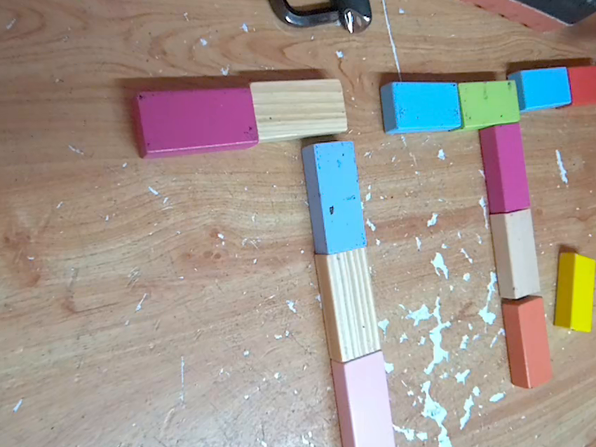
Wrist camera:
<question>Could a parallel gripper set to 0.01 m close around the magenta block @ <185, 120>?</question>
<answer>no</answer>
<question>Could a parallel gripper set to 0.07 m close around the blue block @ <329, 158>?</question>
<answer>yes</answer>
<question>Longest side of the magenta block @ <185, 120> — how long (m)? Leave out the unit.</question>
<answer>0.061</answer>
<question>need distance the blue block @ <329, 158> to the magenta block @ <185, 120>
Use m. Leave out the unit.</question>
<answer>0.086</answer>
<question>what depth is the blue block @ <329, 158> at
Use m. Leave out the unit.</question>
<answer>0.272</answer>
